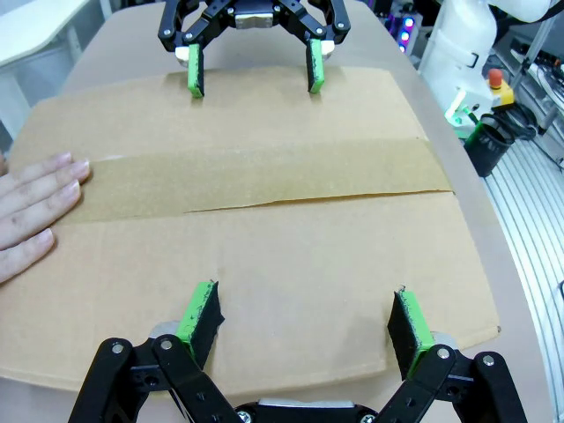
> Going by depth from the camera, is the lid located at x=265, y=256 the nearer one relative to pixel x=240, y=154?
Yes.
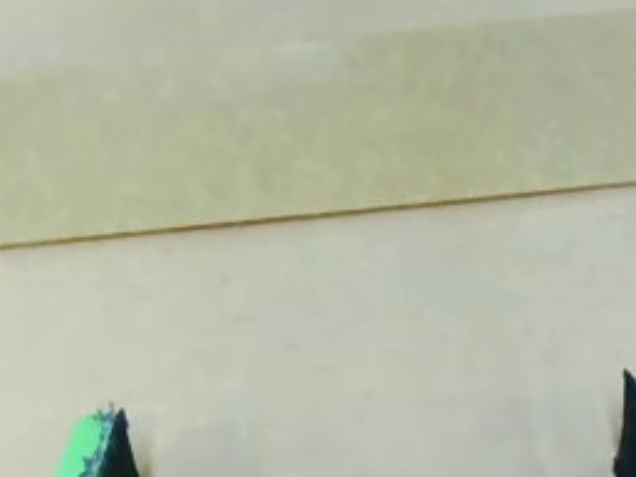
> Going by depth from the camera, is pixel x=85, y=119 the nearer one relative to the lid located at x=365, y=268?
No.
